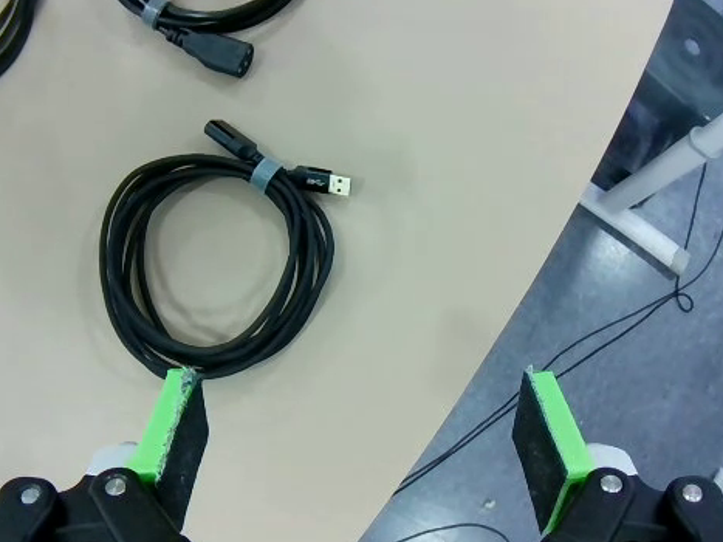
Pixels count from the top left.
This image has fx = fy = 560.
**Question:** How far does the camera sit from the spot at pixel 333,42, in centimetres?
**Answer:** 34.3 centimetres.

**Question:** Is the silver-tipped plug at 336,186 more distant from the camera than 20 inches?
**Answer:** No.

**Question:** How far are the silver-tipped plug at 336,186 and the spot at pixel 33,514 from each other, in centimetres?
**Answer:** 26.1 centimetres.

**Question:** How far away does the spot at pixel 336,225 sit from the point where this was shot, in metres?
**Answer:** 0.327 metres.

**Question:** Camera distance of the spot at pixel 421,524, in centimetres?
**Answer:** 116.8 centimetres.

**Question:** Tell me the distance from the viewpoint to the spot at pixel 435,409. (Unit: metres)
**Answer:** 0.313 metres.

